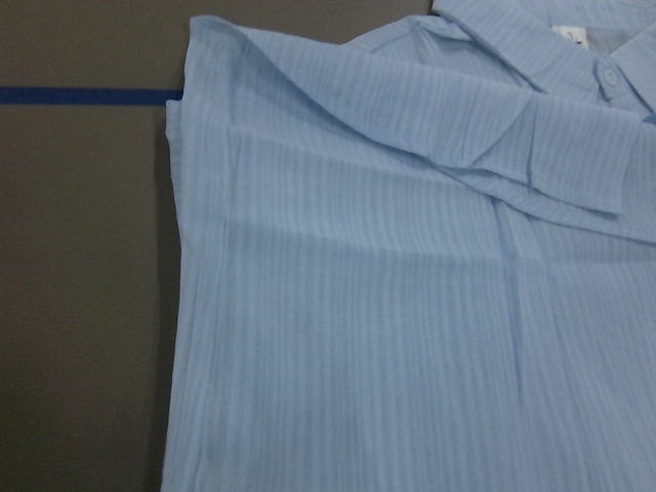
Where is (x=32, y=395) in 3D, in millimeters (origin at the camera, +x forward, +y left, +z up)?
(178, 111, -55)

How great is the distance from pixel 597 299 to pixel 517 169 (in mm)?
79

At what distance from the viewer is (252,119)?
239 mm

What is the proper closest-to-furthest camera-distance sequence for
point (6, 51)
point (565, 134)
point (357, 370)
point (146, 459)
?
point (146, 459) < point (357, 370) < point (6, 51) < point (565, 134)

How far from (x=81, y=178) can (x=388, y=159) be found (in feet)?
0.481

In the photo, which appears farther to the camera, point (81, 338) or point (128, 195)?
point (128, 195)

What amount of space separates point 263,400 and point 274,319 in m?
0.033

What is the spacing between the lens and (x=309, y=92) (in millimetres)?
246

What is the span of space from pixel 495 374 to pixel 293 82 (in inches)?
6.81

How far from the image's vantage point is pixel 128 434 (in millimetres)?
180

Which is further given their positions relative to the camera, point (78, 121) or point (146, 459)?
point (78, 121)

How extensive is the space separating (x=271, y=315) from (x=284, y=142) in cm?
8.7

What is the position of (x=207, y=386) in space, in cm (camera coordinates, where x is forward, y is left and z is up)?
(19.0, 4.8, -5.5)

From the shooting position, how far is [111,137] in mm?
222

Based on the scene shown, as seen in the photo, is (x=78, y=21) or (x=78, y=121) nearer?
(x=78, y=121)

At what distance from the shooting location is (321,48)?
250 millimetres

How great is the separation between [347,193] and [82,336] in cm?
13.2

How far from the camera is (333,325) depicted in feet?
0.687

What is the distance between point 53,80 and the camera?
22.7 centimetres

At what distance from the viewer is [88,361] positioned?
0.610 ft

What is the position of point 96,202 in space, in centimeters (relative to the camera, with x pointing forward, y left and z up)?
(21.0, 10.2, 2.0)

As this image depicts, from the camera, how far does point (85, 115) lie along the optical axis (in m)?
0.224

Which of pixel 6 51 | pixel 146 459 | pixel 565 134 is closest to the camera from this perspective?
pixel 146 459
